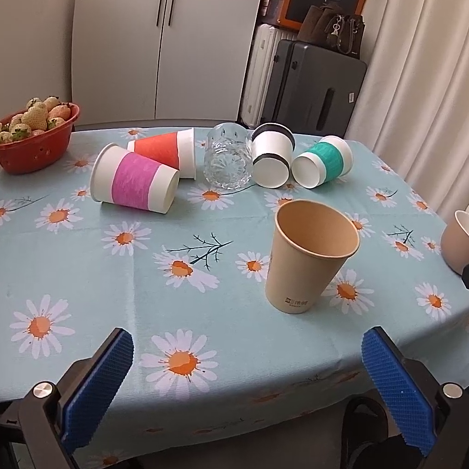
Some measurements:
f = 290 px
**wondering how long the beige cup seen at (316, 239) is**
3.9 inches

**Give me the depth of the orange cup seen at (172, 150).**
13.5 inches

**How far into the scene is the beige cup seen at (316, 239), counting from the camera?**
10.2 inches

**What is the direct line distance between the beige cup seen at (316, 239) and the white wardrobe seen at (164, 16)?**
61.0 inches

